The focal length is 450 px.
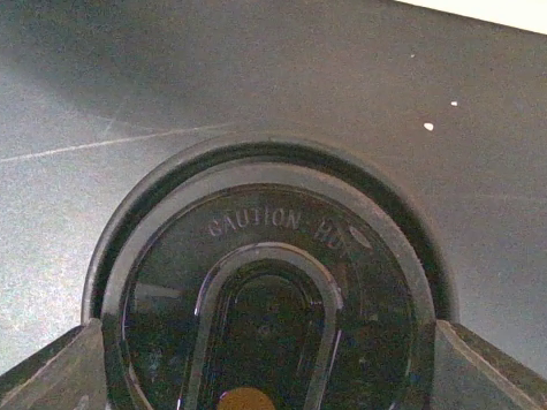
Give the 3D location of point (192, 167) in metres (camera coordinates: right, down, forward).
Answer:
(-0.019, -0.009, 0.107)

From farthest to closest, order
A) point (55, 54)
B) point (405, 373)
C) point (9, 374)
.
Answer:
point (55, 54) → point (405, 373) → point (9, 374)

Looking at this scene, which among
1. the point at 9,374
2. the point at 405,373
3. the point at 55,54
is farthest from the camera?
the point at 55,54

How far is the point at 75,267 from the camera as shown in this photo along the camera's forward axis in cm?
21.6

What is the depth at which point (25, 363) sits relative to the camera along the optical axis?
0.072 metres

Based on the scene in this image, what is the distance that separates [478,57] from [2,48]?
239 millimetres

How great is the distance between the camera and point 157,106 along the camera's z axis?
21.9 centimetres

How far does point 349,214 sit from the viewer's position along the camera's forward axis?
0.096 m

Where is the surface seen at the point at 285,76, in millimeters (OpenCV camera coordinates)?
(6, -64, 223)

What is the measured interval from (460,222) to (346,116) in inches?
3.02

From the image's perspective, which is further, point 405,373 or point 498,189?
point 498,189

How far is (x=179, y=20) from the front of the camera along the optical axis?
0.221m

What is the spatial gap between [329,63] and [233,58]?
4.8 cm

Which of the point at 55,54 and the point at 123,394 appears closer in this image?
the point at 123,394

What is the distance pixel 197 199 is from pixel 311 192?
0.083 ft

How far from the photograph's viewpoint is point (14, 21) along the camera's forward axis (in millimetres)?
216

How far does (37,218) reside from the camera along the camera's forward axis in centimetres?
21.5

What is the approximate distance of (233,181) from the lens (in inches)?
3.92

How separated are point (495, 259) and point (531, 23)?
0.120m

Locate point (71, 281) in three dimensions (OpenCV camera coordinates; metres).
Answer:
(-0.098, 0.037, 0.215)

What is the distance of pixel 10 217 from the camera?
0.215 metres

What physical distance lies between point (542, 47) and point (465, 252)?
0.366 feet

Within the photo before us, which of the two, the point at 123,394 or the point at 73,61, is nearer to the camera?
the point at 123,394
